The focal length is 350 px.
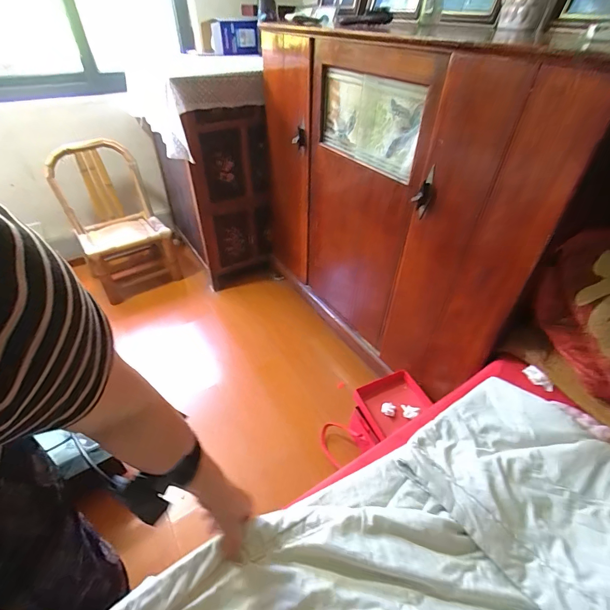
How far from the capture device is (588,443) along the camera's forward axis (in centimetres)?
62.5

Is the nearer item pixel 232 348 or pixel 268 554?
pixel 268 554

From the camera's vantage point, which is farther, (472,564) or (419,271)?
(419,271)

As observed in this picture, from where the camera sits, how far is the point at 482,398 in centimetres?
75.6

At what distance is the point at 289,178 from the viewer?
4.737ft

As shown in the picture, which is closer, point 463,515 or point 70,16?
point 463,515

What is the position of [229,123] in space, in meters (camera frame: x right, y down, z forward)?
(-0.300, -0.723, 1.375)

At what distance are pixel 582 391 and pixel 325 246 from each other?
3.330 ft

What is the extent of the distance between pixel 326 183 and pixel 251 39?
0.861 metres

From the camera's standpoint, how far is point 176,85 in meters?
1.196

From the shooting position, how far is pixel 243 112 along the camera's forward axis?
1.368 m

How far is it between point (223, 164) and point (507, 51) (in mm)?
1142

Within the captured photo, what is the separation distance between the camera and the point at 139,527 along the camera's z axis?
1.023m

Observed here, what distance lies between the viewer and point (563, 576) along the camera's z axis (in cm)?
52.3

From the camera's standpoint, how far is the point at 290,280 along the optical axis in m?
1.795

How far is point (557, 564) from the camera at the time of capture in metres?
0.534

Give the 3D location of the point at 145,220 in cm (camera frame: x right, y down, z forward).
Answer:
(-85.5, -45.5, 185.2)

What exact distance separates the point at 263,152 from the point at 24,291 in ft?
4.756

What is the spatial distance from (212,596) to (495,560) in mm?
440

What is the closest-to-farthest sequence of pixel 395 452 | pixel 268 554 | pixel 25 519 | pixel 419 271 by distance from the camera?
1. pixel 25 519
2. pixel 268 554
3. pixel 395 452
4. pixel 419 271

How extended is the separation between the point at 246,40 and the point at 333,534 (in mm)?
1947

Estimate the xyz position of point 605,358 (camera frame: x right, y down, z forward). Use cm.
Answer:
(63.6, 11.3, 73.3)

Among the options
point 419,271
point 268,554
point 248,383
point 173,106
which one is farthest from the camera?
point 248,383
